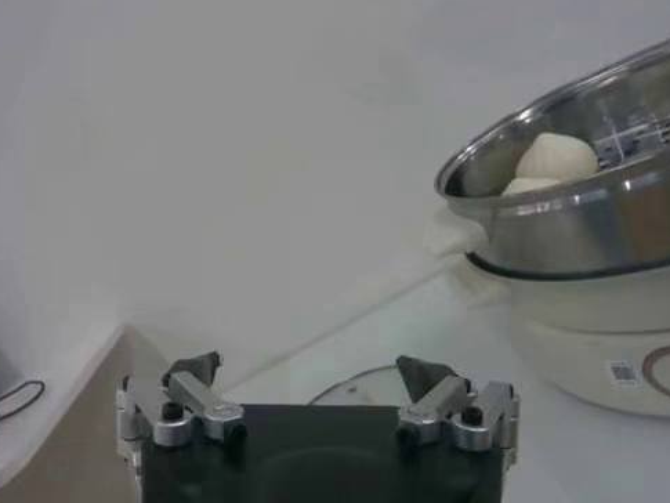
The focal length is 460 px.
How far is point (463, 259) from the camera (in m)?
0.458
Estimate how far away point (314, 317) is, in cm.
77.3
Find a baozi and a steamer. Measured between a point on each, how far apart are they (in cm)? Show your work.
Baozi: pixel (553, 154), depth ≈ 45.4 cm
Steamer: pixel (594, 202), depth ≈ 29.4 cm
Difference in the image plane ≈ 9.2 cm
Depth difference = 45.4 − 29.4 = 16.0 cm
Straight-line distance = √(difference in the image plane² + depth difference²) = √(9.2² + 16.0²) = 18.5 cm
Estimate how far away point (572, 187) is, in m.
0.299
